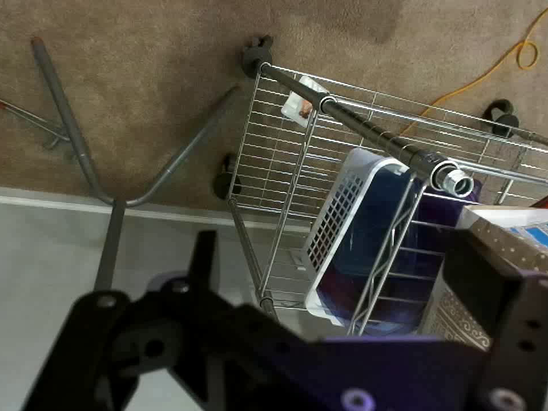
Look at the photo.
Q1. Which object, the white basket at pixel (x=339, y=212) or the rack at pixel (x=253, y=170), has more distance to the camera?
A1. rack

Q2. Is the point at (x=173, y=68) nearer the camera than the point at (x=140, y=325) is?
A2. no

Q3. Report the depth value at the point at (x=422, y=363). Answer in m. Number only.
A3. 0.090

Q4. For the point at (x=389, y=83) and the point at (x=50, y=83), how much farther from the camera is the first? Answer in m. Number only.
A4. 0.321

Q5. How far off is the point at (x=412, y=33) from whoever took this picture? Answer in m. Number only.
A5. 1.369

